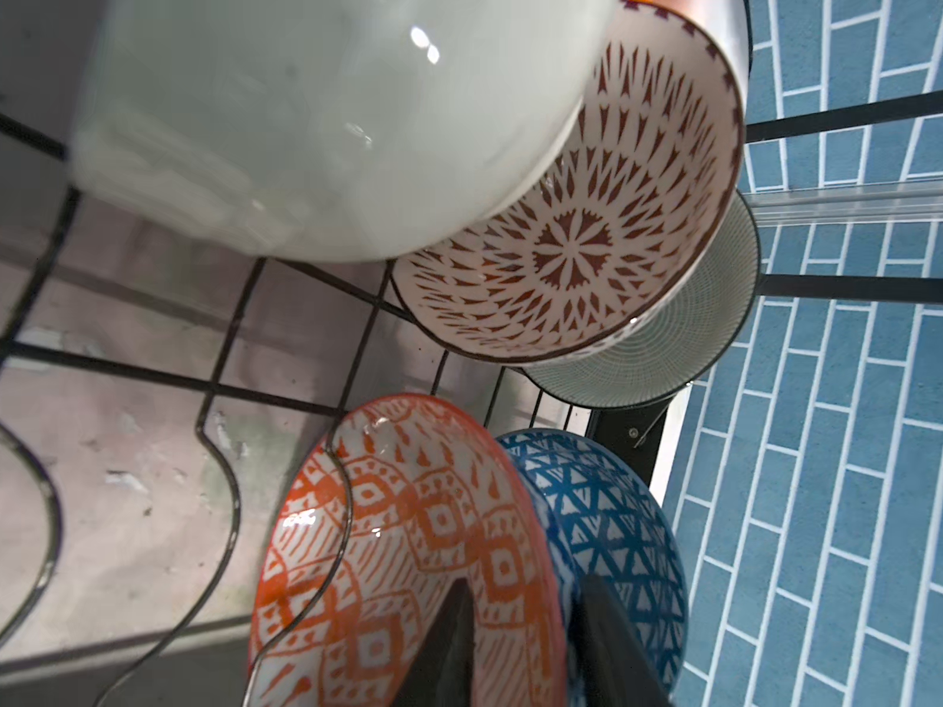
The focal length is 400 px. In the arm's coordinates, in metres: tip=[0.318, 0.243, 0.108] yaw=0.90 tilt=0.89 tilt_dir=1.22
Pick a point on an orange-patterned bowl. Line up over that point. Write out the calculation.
Orange-patterned bowl: pixel (386, 537)
Spot straight below the gripper: (386, 500)
Offset right in the image: about 0.000 m
Offset up in the image: about -0.013 m
Image right, in the arm's axes = (cos(yaw), sin(yaw)) = (cos(0.90), sin(0.90)) = (0.622, 0.783)
Image up, in the arm's axes = (-sin(yaw), cos(yaw)) = (-0.783, 0.622)
Move = offset right * image right + offset up * image up = 0.000 * (0.622, 0.783) + (-0.013) * (-0.783, 0.622) = (0.010, -0.008) m
Goal = tip + move = (0.318, 0.243) + (0.010, -0.008) = (0.328, 0.235) m
Length of the move = sqrt(0.010^2 + (-0.008)^2) = 0.013 m
Lined up already (within 0.02 m)? 0.013 < 0.02, so yes
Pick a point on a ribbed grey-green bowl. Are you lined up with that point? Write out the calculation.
Ribbed grey-green bowl: pixel (669, 343)
Spot straight below the gripper: (386, 500)
Offset right in the image: about 0.111 m
Offset up in the image: about 0.042 m
Image right, in the arm's axes = (cos(yaw), sin(yaw)) = (cos(0.90), sin(0.90)) = (0.622, 0.783)
Image up, in the arm's axes = (-sin(yaw), cos(yaw)) = (-0.783, 0.622)
Move = offset right * image right + offset up * image up = 0.111 * (0.622, 0.783) + 0.042 * (-0.783, 0.622) = (0.036, 0.113) m
Goal = tip + move = (0.318, 0.243) + (0.036, 0.113) = (0.354, 0.356) m
Length of the move = sqrt(0.036^2 + 0.113^2) = 0.119 m
Lined up (within 0.02 m)? 0.119 >= 0.02, so no
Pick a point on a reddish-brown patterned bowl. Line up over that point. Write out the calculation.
Reddish-brown patterned bowl: pixel (577, 245)
Spot straight below the gripper: (386, 500)
Offset right in the image: about 0.080 m
Offset up in the image: about 0.080 m
Image right, in the arm's axes = (cos(yaw), sin(yaw)) = (cos(0.90), sin(0.90)) = (0.622, 0.783)
Image up, in the arm's axes = (-sin(yaw), cos(yaw)) = (-0.783, 0.622)
Move = offset right * image right + offset up * image up = 0.080 * (0.622, 0.783) + 0.080 * (-0.783, 0.622) = (-0.013, 0.112) m
Goal = tip + move = (0.318, 0.243) + (-0.013, 0.112) = (0.305, 0.355) m
Length of the move = sqrt((-0.013)^2 + 0.112^2) = 0.113 m
Lined up already (within 0.02 m)? 0.113 >= 0.02, so no
